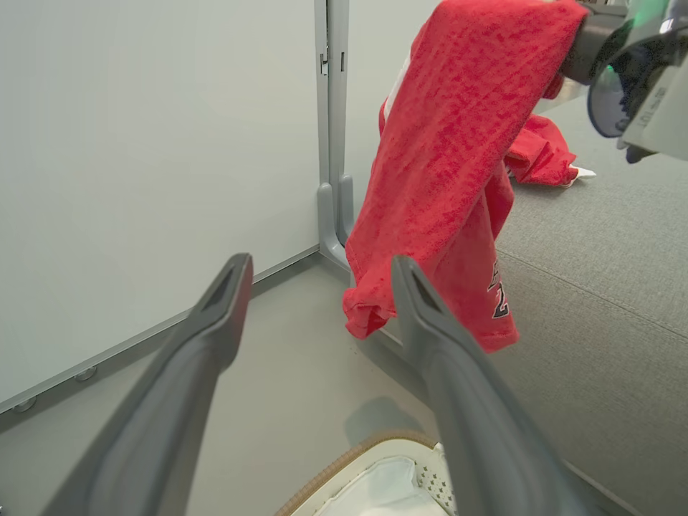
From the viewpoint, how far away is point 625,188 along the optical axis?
452 mm

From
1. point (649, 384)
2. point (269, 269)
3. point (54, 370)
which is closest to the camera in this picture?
point (649, 384)

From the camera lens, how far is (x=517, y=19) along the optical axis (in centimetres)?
17.0

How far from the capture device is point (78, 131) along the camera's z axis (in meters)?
0.402

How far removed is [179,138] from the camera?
1.641 feet

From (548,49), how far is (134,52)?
463mm

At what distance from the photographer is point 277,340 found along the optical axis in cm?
68.6

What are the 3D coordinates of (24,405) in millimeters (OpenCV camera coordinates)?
(-538, 252, 534)

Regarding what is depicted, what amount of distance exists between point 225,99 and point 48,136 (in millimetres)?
247

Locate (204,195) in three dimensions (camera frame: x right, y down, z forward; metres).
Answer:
(-0.233, -0.106, 0.571)

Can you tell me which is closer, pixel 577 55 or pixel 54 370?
pixel 577 55

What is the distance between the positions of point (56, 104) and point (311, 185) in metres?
0.460

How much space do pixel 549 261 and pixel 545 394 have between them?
0.147m

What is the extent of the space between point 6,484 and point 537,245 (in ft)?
2.573

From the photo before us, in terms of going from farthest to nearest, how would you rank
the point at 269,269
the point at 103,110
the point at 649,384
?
the point at 269,269, the point at 103,110, the point at 649,384

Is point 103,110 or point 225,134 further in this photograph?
point 225,134

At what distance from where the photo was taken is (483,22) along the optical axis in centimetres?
17.6

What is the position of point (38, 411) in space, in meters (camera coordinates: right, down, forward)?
(-0.509, 0.258, 0.534)

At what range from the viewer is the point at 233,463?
0.508m

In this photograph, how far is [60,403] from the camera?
54.8cm

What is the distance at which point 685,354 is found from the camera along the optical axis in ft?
1.056

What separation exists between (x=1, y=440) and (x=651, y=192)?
38.84 inches

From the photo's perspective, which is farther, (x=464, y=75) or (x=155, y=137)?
(x=155, y=137)
